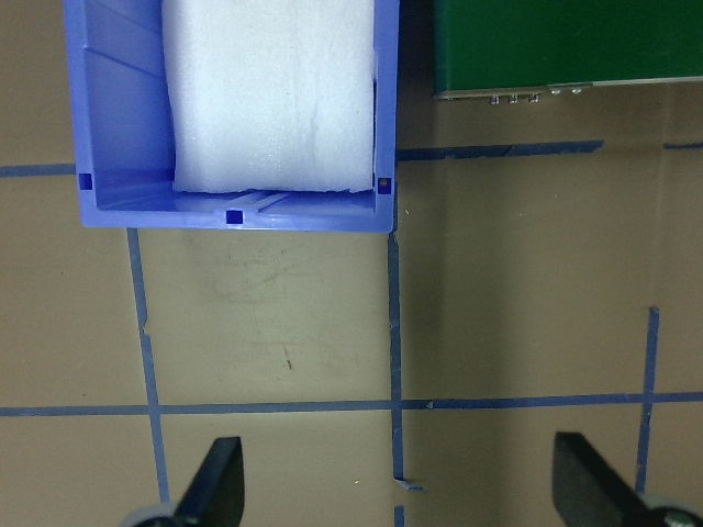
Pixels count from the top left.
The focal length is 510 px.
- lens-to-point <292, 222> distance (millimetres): 319
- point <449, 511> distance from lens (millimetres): 519
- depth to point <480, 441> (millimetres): 503
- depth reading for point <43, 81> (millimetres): 445
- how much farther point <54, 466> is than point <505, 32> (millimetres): 165
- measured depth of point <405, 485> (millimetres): 515
